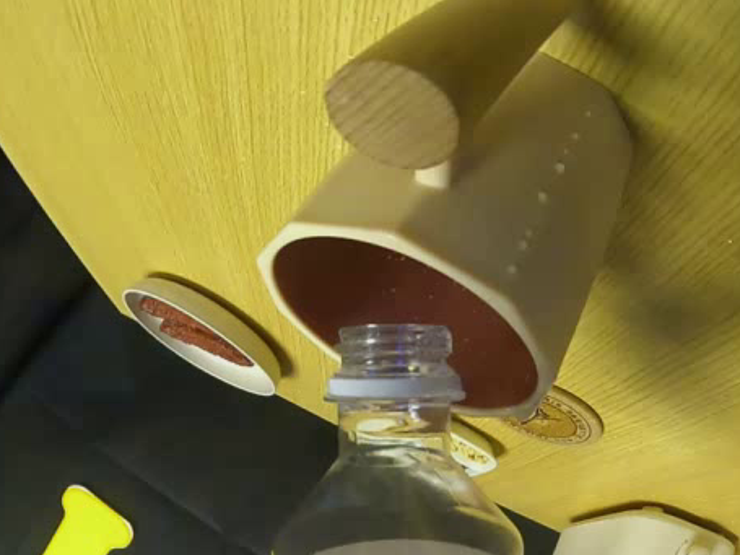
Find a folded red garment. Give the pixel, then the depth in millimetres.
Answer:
I don't see any folded red garment in this image.
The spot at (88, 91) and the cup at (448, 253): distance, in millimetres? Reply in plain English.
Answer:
Straight-line distance, the spot at (88, 91) to the cup at (448, 253): 355 mm.
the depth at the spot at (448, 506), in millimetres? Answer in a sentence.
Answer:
Judging by eye, the spot at (448, 506) is 100 mm from the camera.
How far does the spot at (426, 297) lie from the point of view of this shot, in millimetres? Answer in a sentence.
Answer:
The photo places the spot at (426, 297) at a depth of 180 mm.
